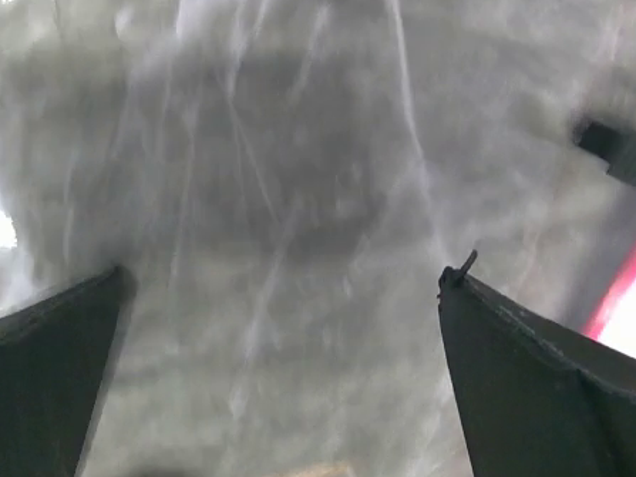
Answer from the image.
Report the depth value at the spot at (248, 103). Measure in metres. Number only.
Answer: 0.140
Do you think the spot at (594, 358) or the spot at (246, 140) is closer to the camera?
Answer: spot at (594, 358)
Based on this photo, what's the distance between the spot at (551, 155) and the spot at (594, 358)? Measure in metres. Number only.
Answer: 0.100
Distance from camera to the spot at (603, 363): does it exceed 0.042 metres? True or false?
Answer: true
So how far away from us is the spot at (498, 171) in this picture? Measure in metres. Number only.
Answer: 0.171
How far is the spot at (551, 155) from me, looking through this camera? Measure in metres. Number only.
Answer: 0.174
